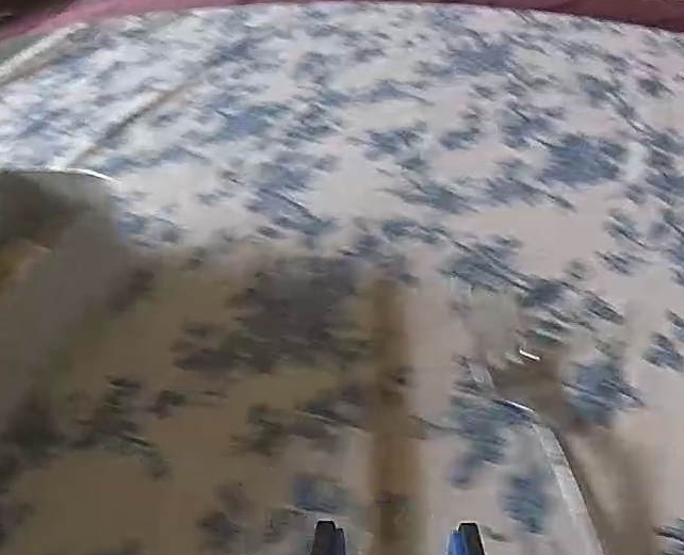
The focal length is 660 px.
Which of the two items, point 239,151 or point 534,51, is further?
point 534,51

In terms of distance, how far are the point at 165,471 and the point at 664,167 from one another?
315mm

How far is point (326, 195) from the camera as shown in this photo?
364 millimetres

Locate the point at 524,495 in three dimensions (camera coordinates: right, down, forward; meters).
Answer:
(0.061, 0.073, 0.206)

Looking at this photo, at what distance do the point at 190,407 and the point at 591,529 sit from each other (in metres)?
0.161

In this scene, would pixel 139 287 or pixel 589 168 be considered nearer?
pixel 139 287

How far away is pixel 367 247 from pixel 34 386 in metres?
0.171

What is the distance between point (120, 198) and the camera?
40.4 centimetres

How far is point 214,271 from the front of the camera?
327mm

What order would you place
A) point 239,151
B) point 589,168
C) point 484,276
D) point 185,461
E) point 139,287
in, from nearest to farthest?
point 185,461, point 484,276, point 139,287, point 589,168, point 239,151

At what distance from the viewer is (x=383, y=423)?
0.784ft

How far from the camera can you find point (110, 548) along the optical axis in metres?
0.212

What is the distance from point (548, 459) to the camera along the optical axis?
215 millimetres

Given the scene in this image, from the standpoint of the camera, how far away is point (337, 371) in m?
0.262

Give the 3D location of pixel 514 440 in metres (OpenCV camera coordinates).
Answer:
(0.061, 0.058, 0.224)

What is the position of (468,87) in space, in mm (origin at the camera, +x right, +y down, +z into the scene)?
(88, -139, 457)

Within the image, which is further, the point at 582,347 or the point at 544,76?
the point at 544,76

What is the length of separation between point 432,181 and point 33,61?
0.610 m

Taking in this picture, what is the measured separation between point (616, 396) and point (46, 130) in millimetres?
502

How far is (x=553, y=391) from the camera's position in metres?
0.239

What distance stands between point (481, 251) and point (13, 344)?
0.218m

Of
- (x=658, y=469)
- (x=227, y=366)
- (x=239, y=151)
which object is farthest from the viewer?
(x=239, y=151)

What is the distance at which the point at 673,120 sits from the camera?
399 millimetres
